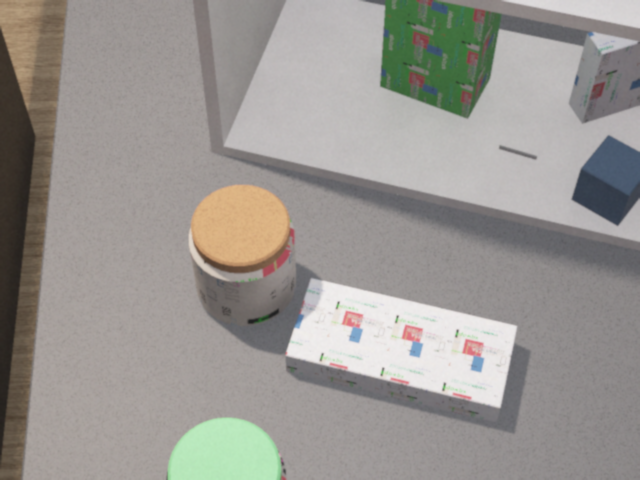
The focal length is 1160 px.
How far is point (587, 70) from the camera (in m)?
1.058
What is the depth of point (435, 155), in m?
1.081
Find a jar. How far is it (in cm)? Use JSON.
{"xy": [243, 255], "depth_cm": 91.9}
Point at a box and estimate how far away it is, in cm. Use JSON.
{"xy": [402, 349], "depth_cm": 94.9}
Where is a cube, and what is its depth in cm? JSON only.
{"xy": [609, 181], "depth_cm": 100.4}
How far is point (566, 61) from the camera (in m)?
1.147
